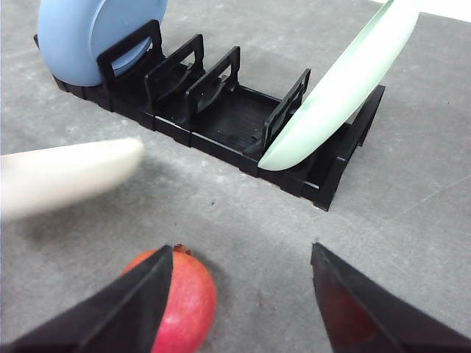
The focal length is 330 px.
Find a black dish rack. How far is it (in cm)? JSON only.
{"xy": [200, 107], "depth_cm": 39.9}
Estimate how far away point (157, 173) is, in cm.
37.2
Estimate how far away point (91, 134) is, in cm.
40.9
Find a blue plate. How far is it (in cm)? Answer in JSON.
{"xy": [77, 29], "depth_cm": 33.0}
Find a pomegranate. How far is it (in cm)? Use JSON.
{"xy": [190, 309], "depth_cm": 22.2}
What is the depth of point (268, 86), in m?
0.469
